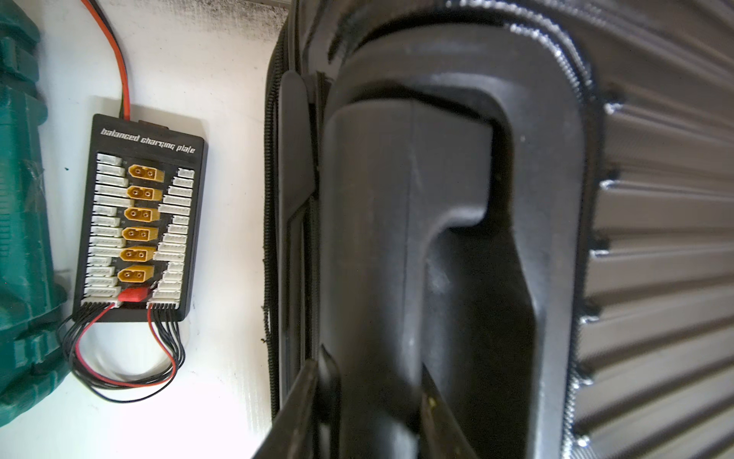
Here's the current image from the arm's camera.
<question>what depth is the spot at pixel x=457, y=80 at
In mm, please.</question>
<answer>approx. 61 millimetres</answer>
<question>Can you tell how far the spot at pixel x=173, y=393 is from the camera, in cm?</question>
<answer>approx. 21.9 centimetres</answer>
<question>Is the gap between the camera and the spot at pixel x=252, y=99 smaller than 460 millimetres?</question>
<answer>yes</answer>
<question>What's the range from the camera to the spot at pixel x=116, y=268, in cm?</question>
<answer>approx. 19.1 centimetres</answer>
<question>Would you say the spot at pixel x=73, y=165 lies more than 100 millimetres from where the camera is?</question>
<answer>yes</answer>
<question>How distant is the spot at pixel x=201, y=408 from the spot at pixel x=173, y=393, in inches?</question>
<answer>approx. 1.1 inches</answer>
